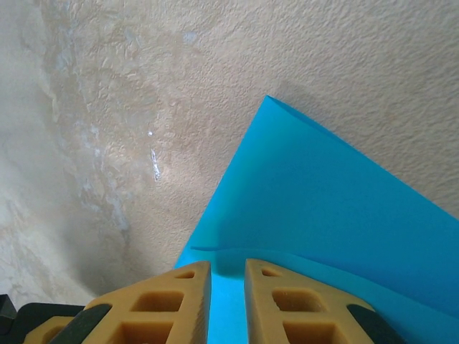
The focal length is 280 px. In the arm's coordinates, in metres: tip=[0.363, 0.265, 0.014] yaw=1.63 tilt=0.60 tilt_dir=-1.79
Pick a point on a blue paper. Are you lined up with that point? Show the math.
Blue paper: pixel (300, 202)
Where the gripper would land if lowered straight down: (232, 269)
Gap right in the picture ~ 0.022 m
Gap up in the picture ~ 0.031 m
Picture right, in the arm's axes = (cos(yaw), sin(yaw)) = (cos(1.63), sin(1.63)) = (-0.059, 0.998)
Picture up, in the arm's axes = (-sin(yaw), cos(yaw)) = (-0.998, -0.059)
Move = gap right * picture right + gap up * picture up = 0.022 * (-0.059, 0.998) + 0.031 * (-0.998, -0.059) = (-0.032, 0.020) m
Goal = tip + move = (0.363, 0.265) + (-0.032, 0.020) = (0.331, 0.285) m
Distance to move = sqrt((-0.032)**2 + 0.020**2) = 0.038 m
Lined up (within 0.02 m)? 0.038 >= 0.02, so no
